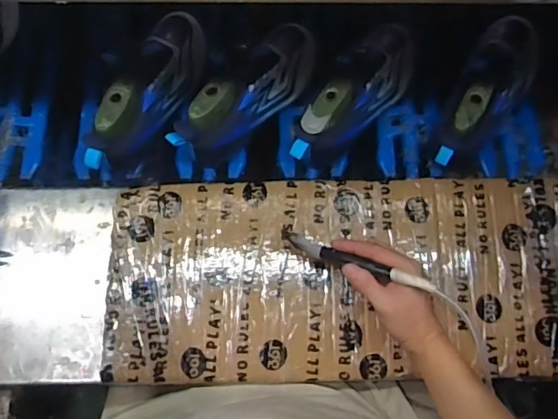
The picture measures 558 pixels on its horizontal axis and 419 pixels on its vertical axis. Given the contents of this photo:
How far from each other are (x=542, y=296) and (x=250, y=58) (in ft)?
1.512

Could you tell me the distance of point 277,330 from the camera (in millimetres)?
590

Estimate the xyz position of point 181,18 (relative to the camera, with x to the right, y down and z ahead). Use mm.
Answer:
(-138, -271, 701)

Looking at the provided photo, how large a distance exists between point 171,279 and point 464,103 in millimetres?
415

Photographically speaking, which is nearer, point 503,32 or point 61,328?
point 61,328

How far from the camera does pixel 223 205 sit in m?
0.622

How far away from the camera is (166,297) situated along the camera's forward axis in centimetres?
59.4

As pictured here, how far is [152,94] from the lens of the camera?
24.61 inches

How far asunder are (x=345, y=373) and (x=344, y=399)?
2.8cm

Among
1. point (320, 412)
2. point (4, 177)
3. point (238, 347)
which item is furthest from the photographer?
point (4, 177)

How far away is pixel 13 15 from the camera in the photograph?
0.705m

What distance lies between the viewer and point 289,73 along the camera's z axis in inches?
26.71

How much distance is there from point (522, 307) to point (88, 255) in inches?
20.80

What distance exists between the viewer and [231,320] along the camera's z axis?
59.1 centimetres

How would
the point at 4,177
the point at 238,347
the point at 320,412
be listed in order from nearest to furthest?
the point at 320,412 < the point at 238,347 < the point at 4,177

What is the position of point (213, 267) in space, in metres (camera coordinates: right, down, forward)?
(-0.079, 0.070, 0.604)

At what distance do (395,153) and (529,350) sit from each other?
11.63 inches

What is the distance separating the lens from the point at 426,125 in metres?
0.697

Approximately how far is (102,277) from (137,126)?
7.55 inches

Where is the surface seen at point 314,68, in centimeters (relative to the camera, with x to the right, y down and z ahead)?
(5.1, -20.2, 70.7)

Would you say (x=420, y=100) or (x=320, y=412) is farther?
(x=420, y=100)

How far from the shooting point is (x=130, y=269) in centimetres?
59.9

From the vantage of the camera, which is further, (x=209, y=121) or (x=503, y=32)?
(x=503, y=32)
